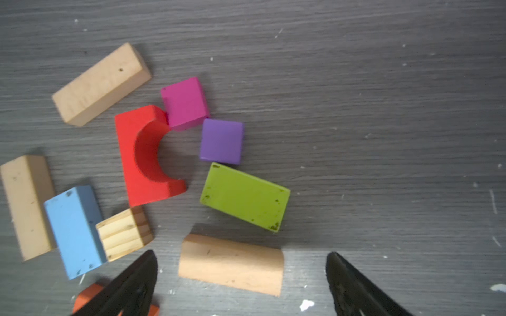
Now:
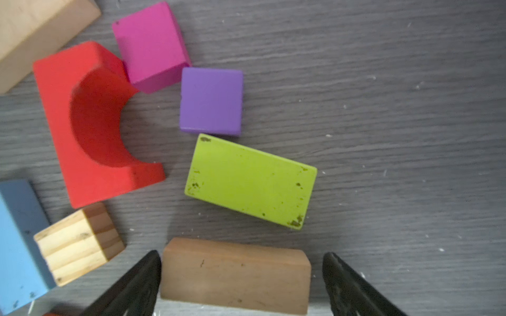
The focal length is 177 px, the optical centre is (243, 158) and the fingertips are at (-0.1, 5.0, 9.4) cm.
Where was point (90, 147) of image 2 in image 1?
[143, 169]
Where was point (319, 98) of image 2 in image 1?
[296, 140]
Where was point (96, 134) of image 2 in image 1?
[146, 160]
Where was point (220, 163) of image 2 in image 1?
[224, 183]
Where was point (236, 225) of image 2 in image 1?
[234, 227]
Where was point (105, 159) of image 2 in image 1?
[152, 176]
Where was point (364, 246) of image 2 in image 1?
[327, 250]
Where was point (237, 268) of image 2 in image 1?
[232, 257]
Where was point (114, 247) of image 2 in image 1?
[147, 237]
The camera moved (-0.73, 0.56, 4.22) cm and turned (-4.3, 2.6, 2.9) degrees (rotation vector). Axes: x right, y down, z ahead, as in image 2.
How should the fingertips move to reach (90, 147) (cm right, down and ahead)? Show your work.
Same point in image 1: (143, 169)
Lens distortion: small
With the camera's turn undone = (143, 169) rotated by (4.3, -2.6, -2.9) degrees = (133, 161)
Parallax in x = 133 - 90 = 43 px
Pixels from centre = 133 - 243 = -110 px
Depth = (focal length * move right - pixels from centre * move ahead) / parallax = (177 * (-0.73) - (-110) * 4.22) / 43 = (-129.21 - (-464.2)) / 43 = 334.99 / 43 = 7.8 cm
Right of the camera = (x - centre x) * depth / focal length = (90 - 243) * 7.8 / 177 = -6.7 cm
Down from the camera = (y - centre y) * depth / focal length = (147 - 158) * 7.8 / 177 = -0.5 cm
Offset = (right, down, depth) - fingertips = (-6.7, -0.5, 7.8) - (-0.1, 5.0, 9.4) = (-6.6, -5.5, -1.6) cm
Between the fingers? no
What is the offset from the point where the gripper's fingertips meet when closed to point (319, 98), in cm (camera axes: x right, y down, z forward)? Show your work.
Same point in image 1: (296, 140)
Lens distortion: small
With the camera's turn undone = (296, 140) rotated by (4.3, -2.6, -2.9) degrees = (287, 124)
Parallax in x = 287 - 319 = -32 px
Pixels from centre = 287 - 243 = 44 px
Depth = (focal length * move right - pixels from centre * move ahead) / parallax = (177 * (-0.73) - 44 * 4.22) / (-32) = (-129.21 - 185.68) / (-32) = -314.89 / (-32) = 9.8 cm
Right of the camera ~ 4.3 cm
Down from the camera ~ -3.2 cm
Offset = (right, down, depth) - fingertips = (4.3, -3.2, 9.8) - (-0.1, 5.0, 9.4) = (4.4, -8.2, 0.4) cm
Between the fingers? no
